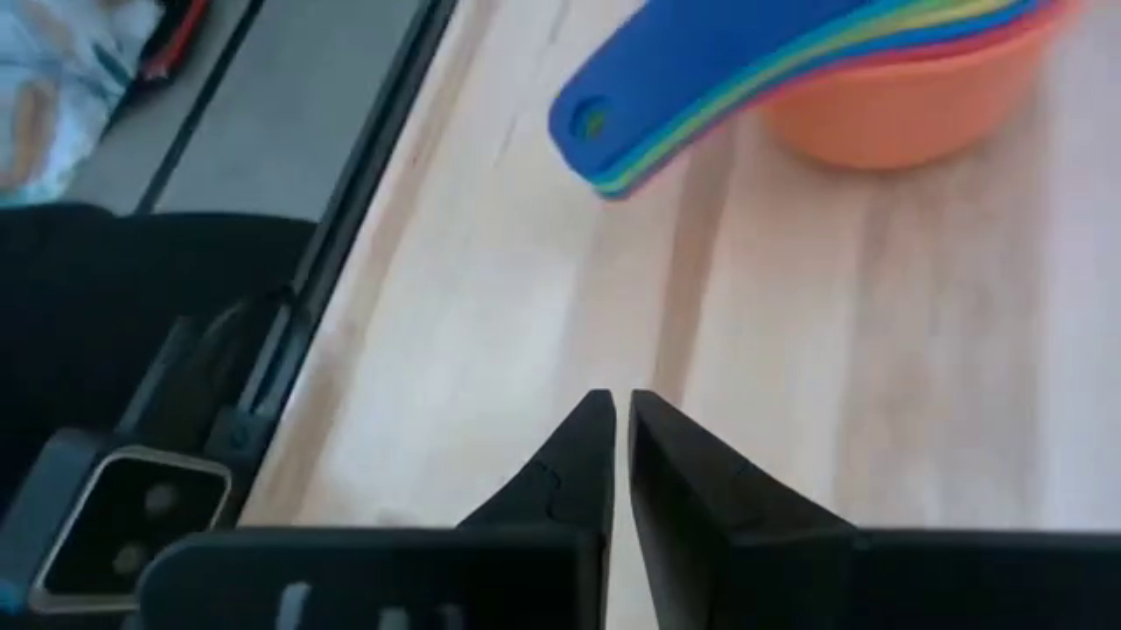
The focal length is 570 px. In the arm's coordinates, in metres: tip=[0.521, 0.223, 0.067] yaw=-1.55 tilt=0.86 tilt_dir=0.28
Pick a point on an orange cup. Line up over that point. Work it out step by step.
Orange cup: pixel (878, 116)
Spot straight below the gripper: (667, 474)
Offset right in the picture ≈ 0.065 m
Offset up in the picture ≈ 0.078 m
Picture right, in the arm's axes = (cos(yaw), sin(yaw)) = (cos(-1.55), sin(-1.55)) = (0.021, -1.000)
Picture up, in the arm's axes = (-sin(yaw), cos(yaw)) = (1.000, 0.021)
Move = offset right · picture right + offset up · picture up = 0.065 · (0.021, -1.000) + 0.078 · (1.000, 0.021) = (0.079, -0.063) m
Goal = tip + move = (0.521, 0.223) + (0.079, -0.063) = (0.600, 0.160) m
Distance to move = √(0.079² + (-0.063)²) = 0.101 m
Lined up to begin with (within 0.02 m)? 0.101 ≥ 0.02, so no
